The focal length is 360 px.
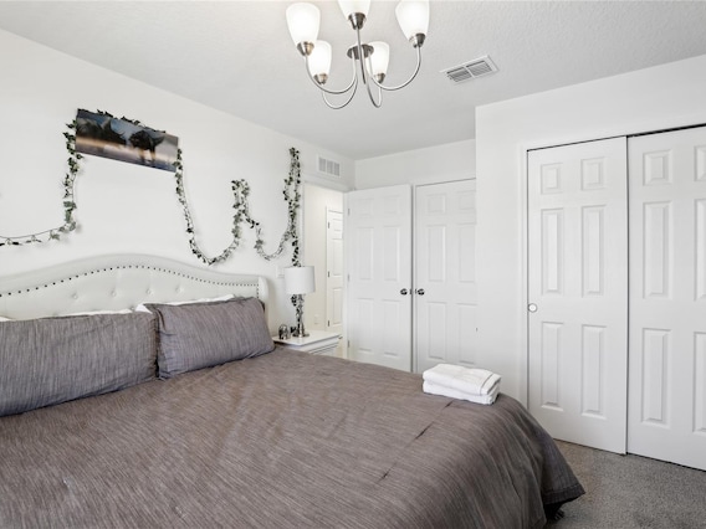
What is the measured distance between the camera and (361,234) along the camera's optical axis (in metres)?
4.23

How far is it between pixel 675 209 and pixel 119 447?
3157 mm

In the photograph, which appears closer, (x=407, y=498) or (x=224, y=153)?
(x=407, y=498)

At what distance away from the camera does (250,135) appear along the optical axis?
316 cm

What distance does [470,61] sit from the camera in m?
2.20

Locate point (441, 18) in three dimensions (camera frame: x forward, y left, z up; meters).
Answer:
(1.80, -0.44, 1.23)

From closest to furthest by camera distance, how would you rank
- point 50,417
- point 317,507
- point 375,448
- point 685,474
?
point 317,507
point 375,448
point 50,417
point 685,474

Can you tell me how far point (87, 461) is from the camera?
3.75 feet

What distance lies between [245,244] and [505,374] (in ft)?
7.76

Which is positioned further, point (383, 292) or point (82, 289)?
point (383, 292)

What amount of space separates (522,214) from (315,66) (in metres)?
1.87

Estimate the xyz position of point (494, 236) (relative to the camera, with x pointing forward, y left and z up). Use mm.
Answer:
(2820, -1103, 219)

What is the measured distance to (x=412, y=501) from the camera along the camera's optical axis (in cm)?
97

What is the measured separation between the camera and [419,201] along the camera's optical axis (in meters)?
3.96

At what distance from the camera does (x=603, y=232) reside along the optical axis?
2.46 m

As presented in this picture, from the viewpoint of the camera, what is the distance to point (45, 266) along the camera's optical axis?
200cm

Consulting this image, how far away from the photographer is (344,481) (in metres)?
1.04

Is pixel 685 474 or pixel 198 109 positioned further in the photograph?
pixel 198 109

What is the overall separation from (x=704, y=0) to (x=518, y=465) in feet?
7.47

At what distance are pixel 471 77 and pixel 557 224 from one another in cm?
119

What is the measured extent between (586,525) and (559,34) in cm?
252

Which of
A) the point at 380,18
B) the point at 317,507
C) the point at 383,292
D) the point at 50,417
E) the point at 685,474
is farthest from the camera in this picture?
the point at 383,292

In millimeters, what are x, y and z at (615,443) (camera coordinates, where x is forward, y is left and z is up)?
(2424, -1768, -1207)
